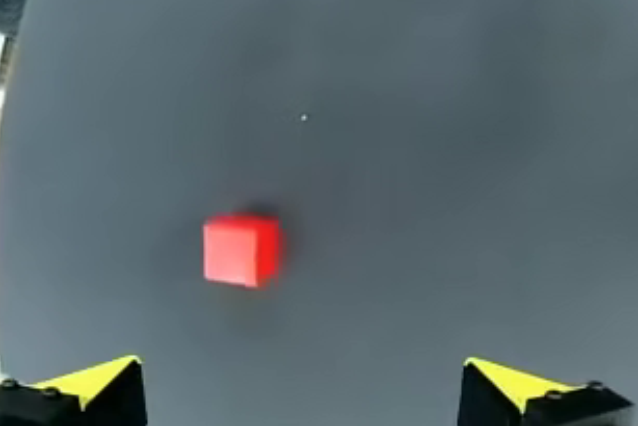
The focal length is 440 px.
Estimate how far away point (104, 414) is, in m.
0.083
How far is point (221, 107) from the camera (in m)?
0.243
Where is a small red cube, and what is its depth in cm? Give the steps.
Location: (244, 246)
Opposite edges: (204, 251), (279, 251)
Span in pixels = 279 − 204 = 75 px
Physical span ≈ 3.9 cm
Depth = focal length × physical span ÷ span in pixels = 440 × 3.9 ÷ 75 = 22.9 cm
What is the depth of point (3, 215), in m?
0.316
